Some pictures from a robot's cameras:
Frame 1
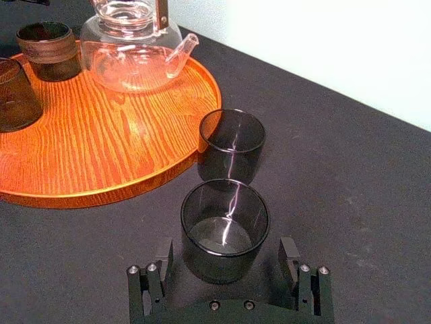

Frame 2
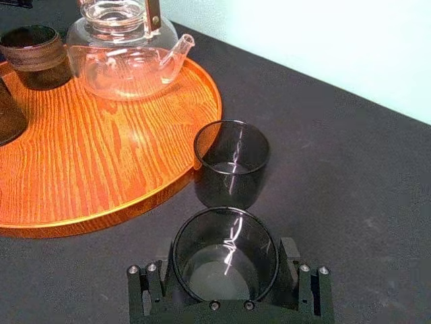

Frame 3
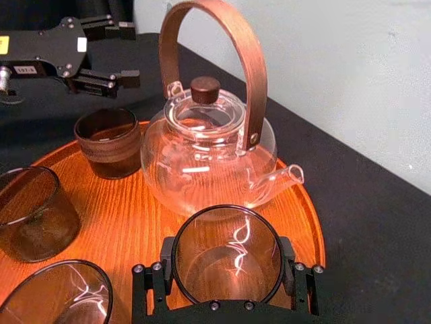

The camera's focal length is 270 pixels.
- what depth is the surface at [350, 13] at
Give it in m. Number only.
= 0.302
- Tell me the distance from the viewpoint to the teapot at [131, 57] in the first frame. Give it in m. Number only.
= 0.334
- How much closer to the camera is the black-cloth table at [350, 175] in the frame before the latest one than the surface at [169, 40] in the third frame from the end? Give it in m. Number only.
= 0.066
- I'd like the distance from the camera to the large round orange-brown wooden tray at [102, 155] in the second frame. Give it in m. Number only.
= 0.283
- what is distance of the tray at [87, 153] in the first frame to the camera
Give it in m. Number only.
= 0.294
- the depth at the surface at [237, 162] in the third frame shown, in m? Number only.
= 0.232
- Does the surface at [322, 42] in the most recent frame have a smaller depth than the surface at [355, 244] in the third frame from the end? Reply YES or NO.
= NO
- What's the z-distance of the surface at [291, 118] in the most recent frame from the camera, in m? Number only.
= 0.417
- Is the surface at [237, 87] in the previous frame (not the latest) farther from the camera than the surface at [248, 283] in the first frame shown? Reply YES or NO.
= YES
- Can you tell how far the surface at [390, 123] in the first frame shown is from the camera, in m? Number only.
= 0.375
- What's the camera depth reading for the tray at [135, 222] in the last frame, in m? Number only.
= 0.271
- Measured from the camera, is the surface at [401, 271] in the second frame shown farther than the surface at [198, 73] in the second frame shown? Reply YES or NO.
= NO
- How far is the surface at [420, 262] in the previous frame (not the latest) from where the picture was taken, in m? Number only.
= 0.218
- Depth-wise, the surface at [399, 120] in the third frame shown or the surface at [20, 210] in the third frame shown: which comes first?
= surface at [20, 210] in the third frame shown
